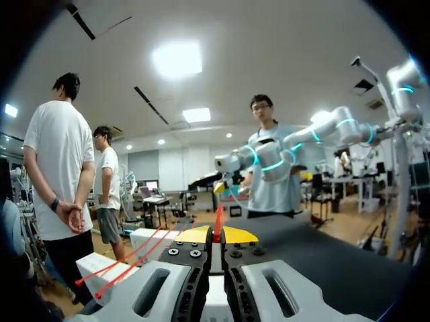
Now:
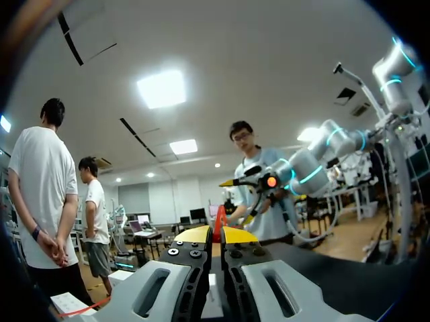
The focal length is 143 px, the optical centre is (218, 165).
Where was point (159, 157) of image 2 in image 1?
[171, 124]
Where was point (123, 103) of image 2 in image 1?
[138, 73]
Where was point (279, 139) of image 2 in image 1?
[293, 117]
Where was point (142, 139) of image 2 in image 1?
[155, 107]
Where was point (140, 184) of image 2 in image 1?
[150, 151]
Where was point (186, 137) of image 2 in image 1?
[200, 105]
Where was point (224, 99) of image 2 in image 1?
[240, 72]
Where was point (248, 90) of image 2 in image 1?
[266, 66]
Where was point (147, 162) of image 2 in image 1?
[159, 129]
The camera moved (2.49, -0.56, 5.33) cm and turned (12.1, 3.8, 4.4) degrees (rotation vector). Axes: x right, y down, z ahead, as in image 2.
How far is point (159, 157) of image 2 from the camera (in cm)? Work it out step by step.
Match in image 1: (171, 124)
Lens distortion: small
With the camera's turn undone = (171, 124) rotated by (-12.1, -3.8, -4.4) degrees = (160, 159)
Parallax in y = 159 - 157 = 2 px, too small to triangulate
Estimated depth ≈ 358.9 cm
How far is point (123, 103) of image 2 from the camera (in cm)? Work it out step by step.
Match in image 1: (138, 73)
Lens distortion: too large to triangulate
Estimated depth ≈ 163.7 cm
